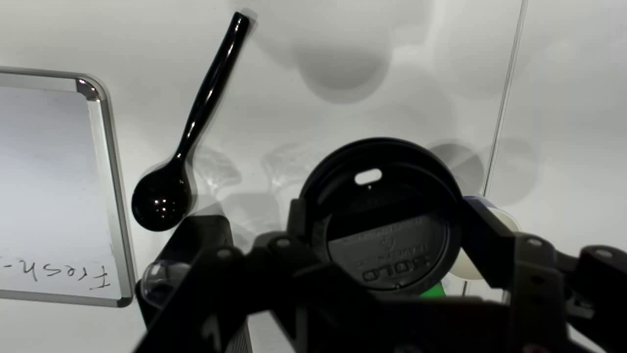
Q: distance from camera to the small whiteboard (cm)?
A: 41.8 cm
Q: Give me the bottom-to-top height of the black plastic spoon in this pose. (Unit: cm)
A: 2.5 cm
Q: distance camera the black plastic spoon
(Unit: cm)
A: 37.9 cm
